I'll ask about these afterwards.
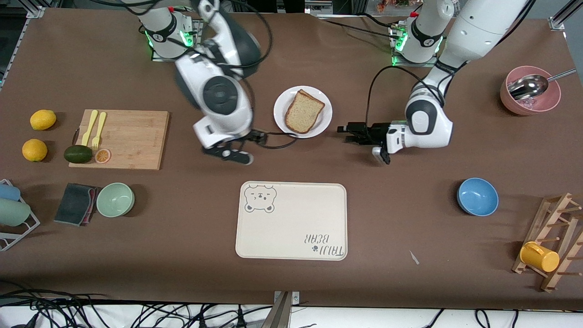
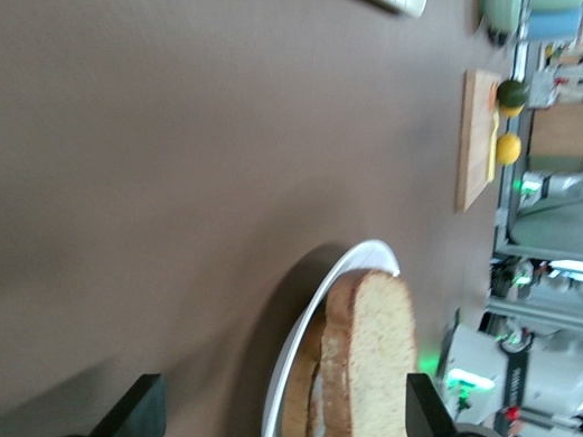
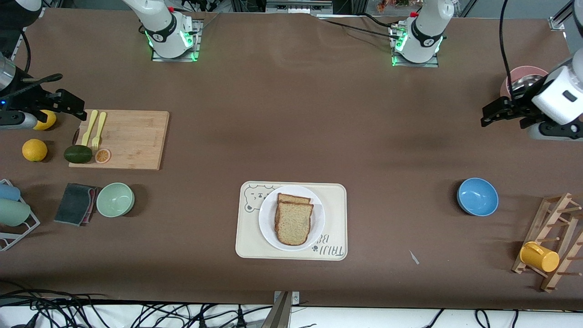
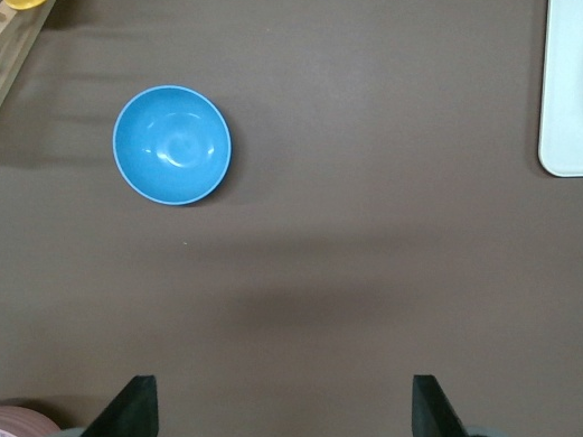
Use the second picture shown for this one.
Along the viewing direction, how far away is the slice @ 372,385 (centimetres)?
Around 26.6cm.

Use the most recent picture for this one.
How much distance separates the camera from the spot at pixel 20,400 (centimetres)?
Maybe 61.4cm.

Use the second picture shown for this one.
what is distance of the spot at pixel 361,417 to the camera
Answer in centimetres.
I'd say 24.8cm.

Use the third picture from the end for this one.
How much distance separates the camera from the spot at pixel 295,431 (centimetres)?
26.1cm.

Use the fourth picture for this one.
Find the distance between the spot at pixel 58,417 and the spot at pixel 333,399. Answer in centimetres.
It's about 38.6cm.

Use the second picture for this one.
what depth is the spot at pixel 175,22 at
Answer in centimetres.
Somewhere near 17.7cm.

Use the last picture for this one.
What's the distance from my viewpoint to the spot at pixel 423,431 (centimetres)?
That's 13.0cm.

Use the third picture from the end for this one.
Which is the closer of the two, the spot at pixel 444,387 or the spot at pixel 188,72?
The spot at pixel 188,72 is closest.

